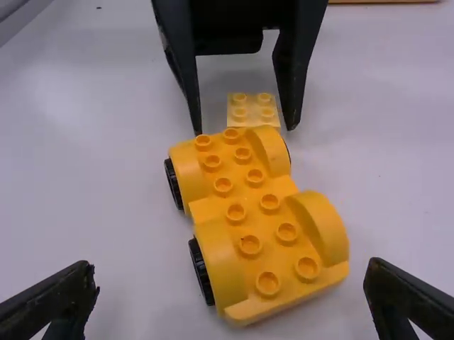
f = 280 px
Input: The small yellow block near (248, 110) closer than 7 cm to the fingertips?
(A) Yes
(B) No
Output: B
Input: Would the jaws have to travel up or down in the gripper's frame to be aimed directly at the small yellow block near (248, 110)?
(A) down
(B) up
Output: B
